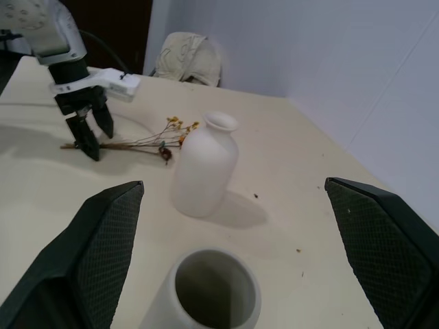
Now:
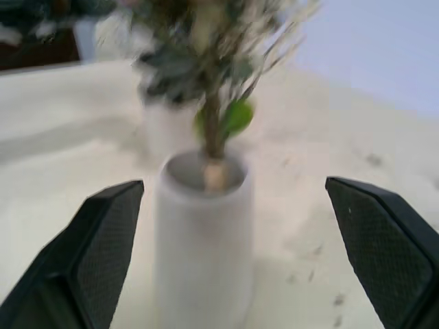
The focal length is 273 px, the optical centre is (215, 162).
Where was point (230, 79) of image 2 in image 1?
moved
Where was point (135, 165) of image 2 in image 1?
[153, 201]
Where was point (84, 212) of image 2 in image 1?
on the gripper
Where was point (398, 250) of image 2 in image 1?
on the gripper
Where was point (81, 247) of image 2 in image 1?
on the gripper
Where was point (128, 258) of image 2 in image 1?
on the gripper
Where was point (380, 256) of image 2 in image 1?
on the gripper
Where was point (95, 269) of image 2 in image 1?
on the gripper
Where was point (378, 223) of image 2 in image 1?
on the gripper
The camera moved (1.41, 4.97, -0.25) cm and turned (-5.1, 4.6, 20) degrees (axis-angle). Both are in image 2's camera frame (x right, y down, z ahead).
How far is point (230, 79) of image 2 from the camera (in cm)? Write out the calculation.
Same point in image 1: it moved, so can't triangulate
Estimated depth ≈ 13.5 cm
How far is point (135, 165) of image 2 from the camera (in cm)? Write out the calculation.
Same point in image 1: (153, 201)
Lens distortion: small
Without the rotation = (153, 201) rotated by (5.1, -4.6, -20) degrees = (144, 200)
Disparity in y = 200 − 165 = 35 px
Pixels from centre = 200 − 162 = 38 px
Depth = (focal length × move down − pixels from centre × move ahead) / disparity = (273 × 4.97 − 38 × (-0.25)) / 35 = (1356.81 − (-9.5)) / 35 = 1366.31 / 35 = 39.0 cm
